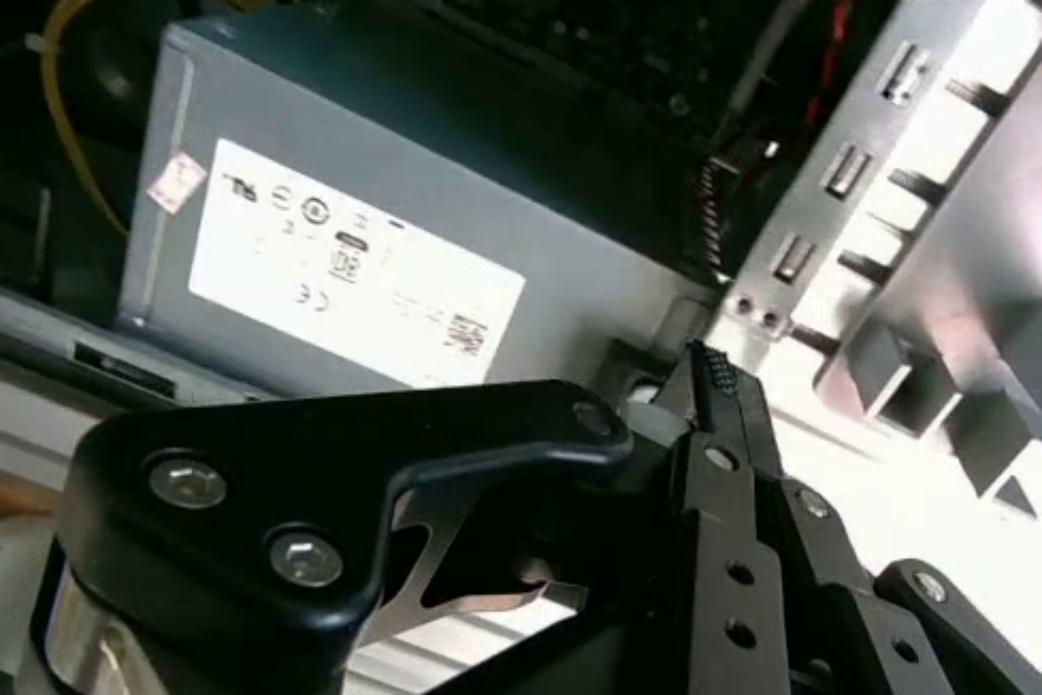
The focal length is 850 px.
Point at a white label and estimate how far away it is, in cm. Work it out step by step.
Location: (307, 261)
Endpoints: (203, 214), (498, 343)
Span in pixels = √((498 − 203)² + (343 − 214)²) = 322 px
Physical span ≈ 7.8 cm
Depth = focal length × physical span ÷ span in pixels = 850 × 7.8 ÷ 322 = 20.6 cm
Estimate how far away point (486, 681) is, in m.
0.076
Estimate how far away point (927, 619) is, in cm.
11.4
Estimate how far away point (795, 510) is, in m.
0.124
